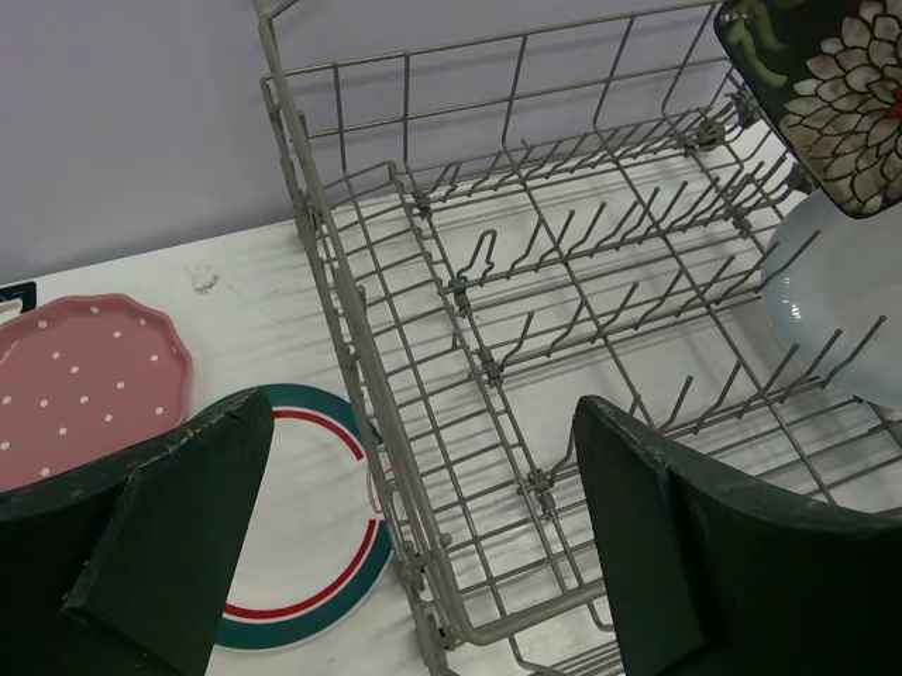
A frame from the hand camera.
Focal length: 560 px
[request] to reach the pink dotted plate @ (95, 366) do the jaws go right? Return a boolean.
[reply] false
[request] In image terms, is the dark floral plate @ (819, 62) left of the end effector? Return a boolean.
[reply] false
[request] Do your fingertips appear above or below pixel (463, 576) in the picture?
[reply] The fingertips appear above pixel (463, 576) in the picture.
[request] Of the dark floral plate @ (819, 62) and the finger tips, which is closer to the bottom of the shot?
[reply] The finger tips are closer to the bottom edge than the dark floral plate @ (819, 62).
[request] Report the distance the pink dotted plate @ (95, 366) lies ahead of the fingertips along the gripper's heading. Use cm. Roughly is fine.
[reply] The axial distance from the jaws to the pink dotted plate @ (95, 366) is 20 centimetres.
